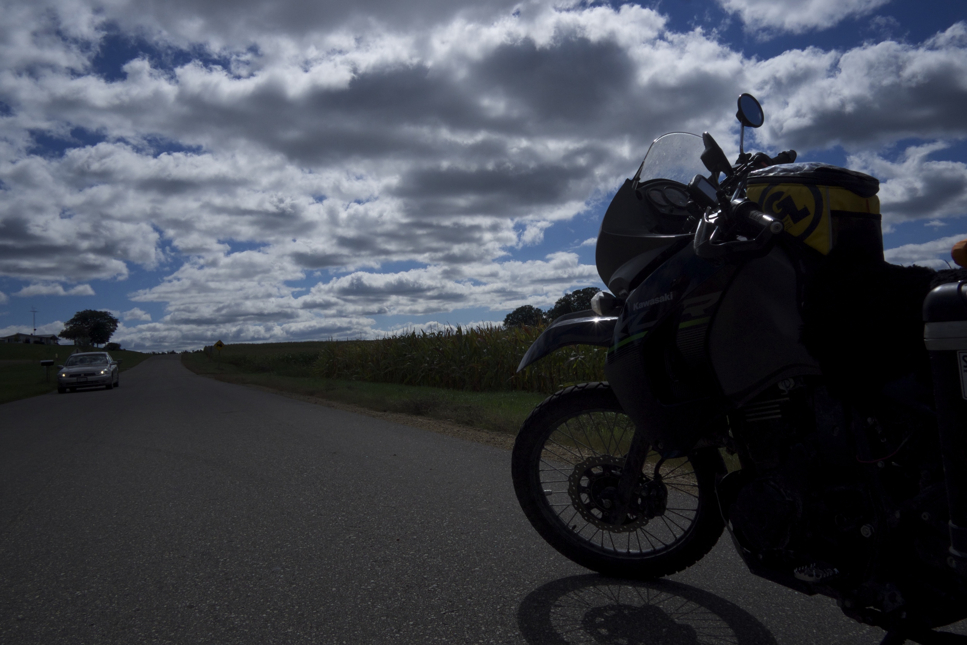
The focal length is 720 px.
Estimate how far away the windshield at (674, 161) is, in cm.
200.3
